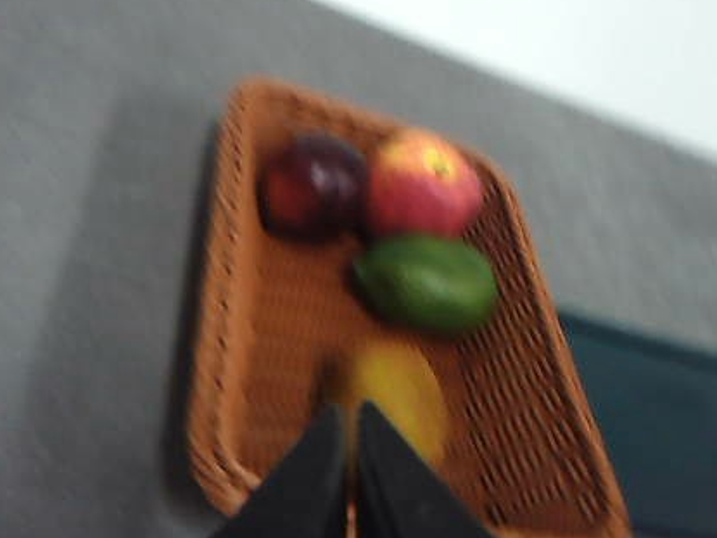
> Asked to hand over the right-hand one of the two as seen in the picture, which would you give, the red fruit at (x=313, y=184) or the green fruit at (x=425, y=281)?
The green fruit.
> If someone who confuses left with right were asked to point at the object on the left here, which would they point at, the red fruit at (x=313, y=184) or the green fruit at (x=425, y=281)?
The green fruit.
